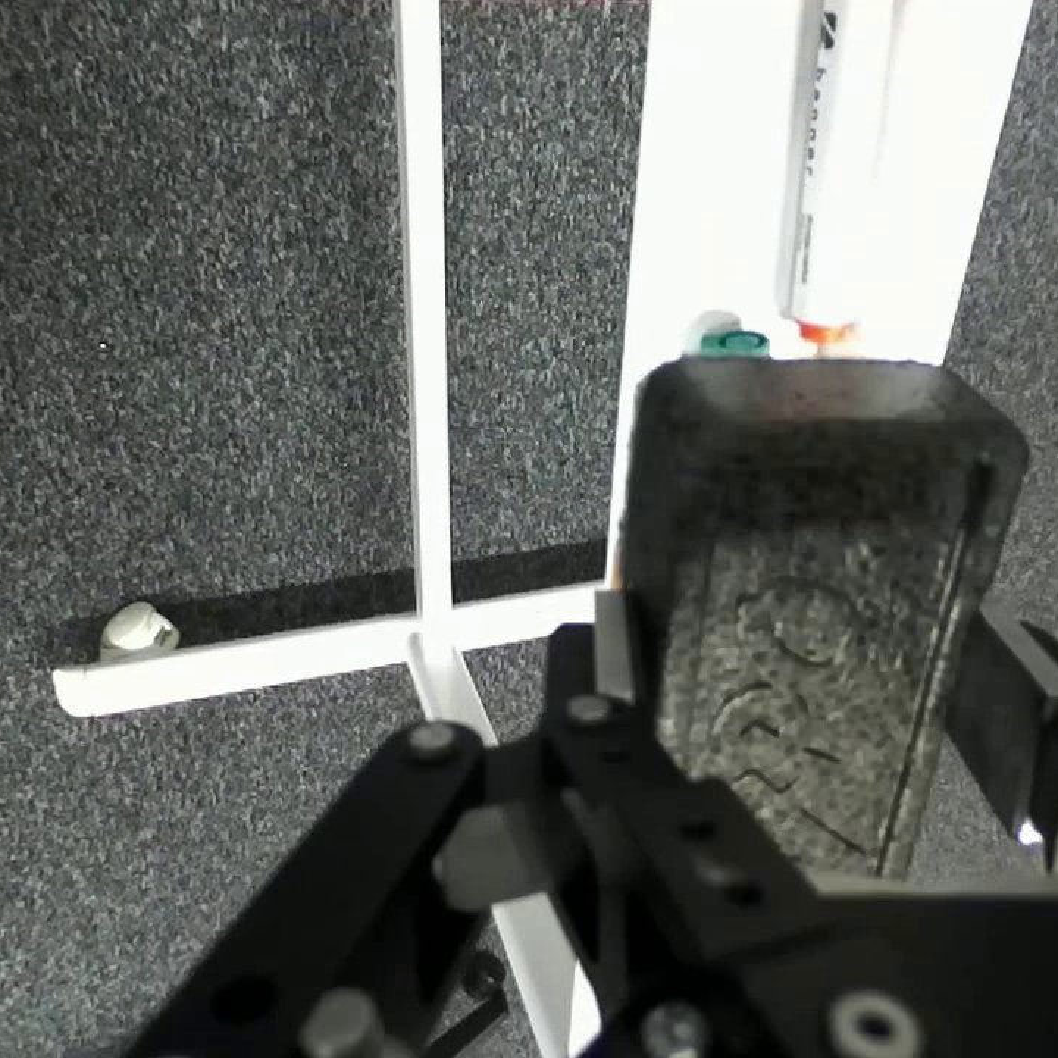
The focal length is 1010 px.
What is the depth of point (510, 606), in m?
1.184
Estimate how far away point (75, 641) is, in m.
1.108
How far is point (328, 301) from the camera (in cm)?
102.4
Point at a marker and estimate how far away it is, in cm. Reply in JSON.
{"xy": [838, 115], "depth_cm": 25.4}
